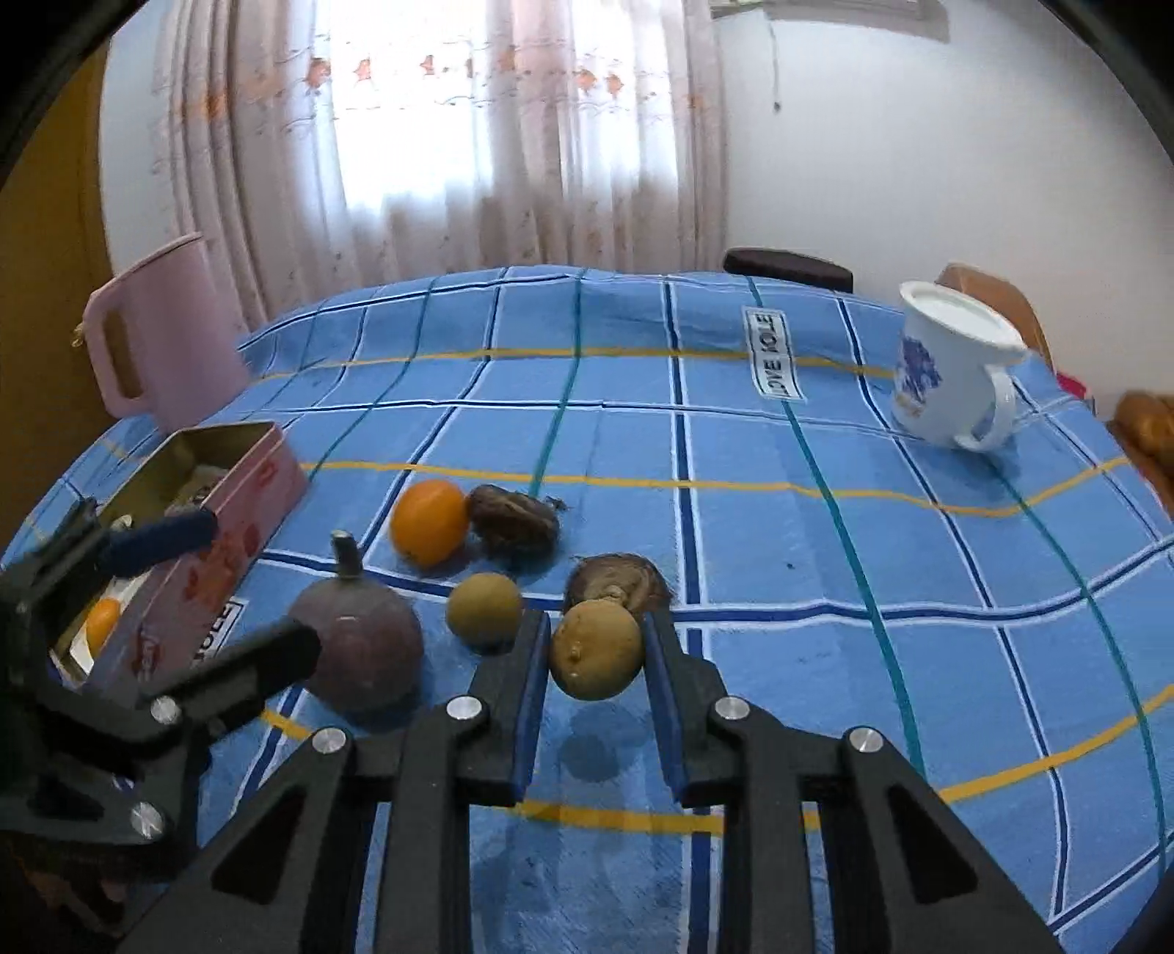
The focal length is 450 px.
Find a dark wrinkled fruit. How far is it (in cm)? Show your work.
Pixel: (515, 525)
Opposite edges: (469, 518), (558, 525)
Size in pixels = √((558 - 469)² + (525 - 518)²) = 89 px
Real size ≈ 3.7 cm
Distance = focal length × real size / size in pixels = 450 × 3.7 / 89 = 18.7 cm
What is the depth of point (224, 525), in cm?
17.7
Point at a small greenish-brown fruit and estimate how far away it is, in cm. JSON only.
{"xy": [596, 647], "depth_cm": 10.9}
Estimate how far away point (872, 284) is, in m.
1.762
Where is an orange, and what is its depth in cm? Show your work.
Pixel: (430, 518)
Opposite edges: (407, 558), (454, 483)
Size in pixels = √((454 - 407)² + (558 - 483)²) = 89 px
Real size ≈ 3.8 cm
Distance = focal length × real size / size in pixels = 450 × 3.8 / 89 = 19.2 cm
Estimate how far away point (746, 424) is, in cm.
26.7
